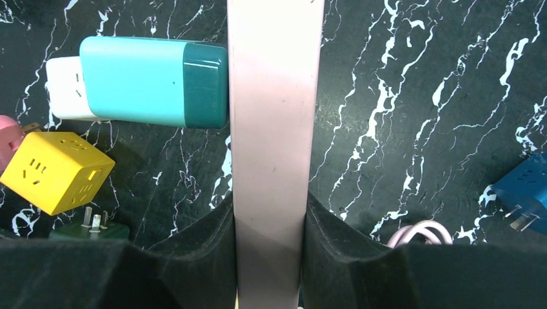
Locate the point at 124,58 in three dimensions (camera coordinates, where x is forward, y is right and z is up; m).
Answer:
(0.082, -0.045, 0.030)

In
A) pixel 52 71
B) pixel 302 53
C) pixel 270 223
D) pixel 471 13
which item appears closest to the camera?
pixel 302 53

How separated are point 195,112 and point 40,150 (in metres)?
0.258

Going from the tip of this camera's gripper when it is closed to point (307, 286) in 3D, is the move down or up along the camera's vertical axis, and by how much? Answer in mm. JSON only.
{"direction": "down", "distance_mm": 33}

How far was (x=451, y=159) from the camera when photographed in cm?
30.5

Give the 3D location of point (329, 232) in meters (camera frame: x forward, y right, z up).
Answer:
(0.086, 0.017, -0.023)

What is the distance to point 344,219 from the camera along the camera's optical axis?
0.315 m

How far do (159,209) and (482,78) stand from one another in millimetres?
386

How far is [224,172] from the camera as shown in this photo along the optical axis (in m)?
0.315

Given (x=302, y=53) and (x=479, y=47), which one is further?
(x=479, y=47)

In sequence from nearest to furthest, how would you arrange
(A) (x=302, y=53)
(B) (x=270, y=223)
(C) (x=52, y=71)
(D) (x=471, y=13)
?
(A) (x=302, y=53), (B) (x=270, y=223), (C) (x=52, y=71), (D) (x=471, y=13)

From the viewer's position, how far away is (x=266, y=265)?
0.112m

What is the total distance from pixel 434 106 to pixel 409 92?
0.032 meters

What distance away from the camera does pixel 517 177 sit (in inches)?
11.38

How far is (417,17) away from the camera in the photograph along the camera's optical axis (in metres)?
0.294

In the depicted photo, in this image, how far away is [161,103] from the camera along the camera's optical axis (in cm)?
8.7

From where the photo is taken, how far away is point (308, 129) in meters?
0.090

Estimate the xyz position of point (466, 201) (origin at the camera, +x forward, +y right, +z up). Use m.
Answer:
(0.309, 0.215, -0.050)

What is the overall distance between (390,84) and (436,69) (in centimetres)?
5.1

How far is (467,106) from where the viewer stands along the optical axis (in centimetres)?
30.0

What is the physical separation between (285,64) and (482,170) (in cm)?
32.2

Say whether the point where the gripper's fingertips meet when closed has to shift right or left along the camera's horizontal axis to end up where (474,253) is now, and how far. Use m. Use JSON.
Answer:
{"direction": "right", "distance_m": 0.026}

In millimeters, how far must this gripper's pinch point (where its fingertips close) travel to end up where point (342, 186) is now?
181

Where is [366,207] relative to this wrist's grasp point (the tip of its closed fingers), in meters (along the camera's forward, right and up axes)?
(0.164, 0.106, -0.037)

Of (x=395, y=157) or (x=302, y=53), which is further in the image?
(x=395, y=157)

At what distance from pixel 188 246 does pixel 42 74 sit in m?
0.357

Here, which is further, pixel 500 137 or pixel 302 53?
pixel 500 137
